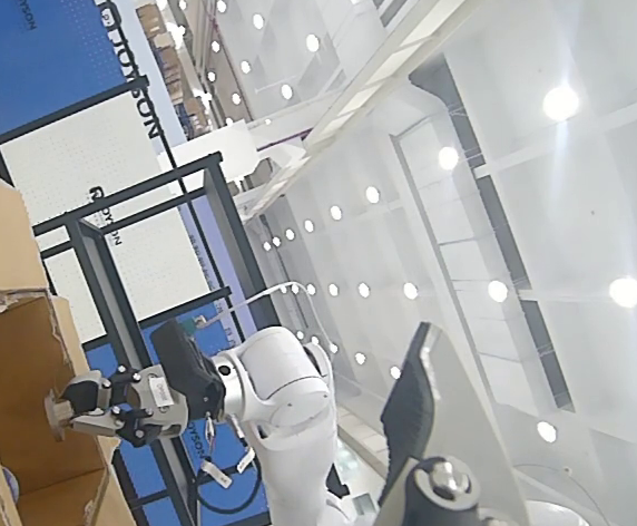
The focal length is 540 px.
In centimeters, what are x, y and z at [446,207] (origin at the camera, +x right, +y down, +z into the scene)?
(124.1, -54.3, 600.5)

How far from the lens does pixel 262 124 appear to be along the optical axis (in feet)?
19.276

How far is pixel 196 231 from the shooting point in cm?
329.3

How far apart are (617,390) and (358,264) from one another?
2.859m

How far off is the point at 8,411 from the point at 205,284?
2799 millimetres

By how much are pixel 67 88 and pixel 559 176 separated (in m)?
3.978

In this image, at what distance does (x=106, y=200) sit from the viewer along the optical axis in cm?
110.0

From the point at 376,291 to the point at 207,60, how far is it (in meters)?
3.339

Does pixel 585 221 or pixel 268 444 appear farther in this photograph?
pixel 585 221

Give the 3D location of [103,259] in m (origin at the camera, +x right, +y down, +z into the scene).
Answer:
(-0.525, -0.015, 1.260)

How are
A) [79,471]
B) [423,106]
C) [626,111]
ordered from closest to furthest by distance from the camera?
[79,471]
[626,111]
[423,106]

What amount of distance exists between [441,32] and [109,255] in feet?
15.177

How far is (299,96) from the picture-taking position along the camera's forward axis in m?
6.240

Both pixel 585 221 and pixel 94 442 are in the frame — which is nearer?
pixel 94 442

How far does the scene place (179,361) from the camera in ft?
1.574

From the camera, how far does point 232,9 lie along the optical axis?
595.4cm

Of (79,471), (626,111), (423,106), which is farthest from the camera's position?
(423,106)

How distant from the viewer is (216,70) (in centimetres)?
593.9

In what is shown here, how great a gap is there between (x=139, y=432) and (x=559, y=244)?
522.3cm

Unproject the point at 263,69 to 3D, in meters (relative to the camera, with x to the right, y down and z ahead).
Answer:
(-0.601, -2.128, 6.100)

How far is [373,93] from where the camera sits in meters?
5.911

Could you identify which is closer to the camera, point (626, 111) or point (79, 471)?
point (79, 471)

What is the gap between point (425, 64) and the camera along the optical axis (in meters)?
5.691
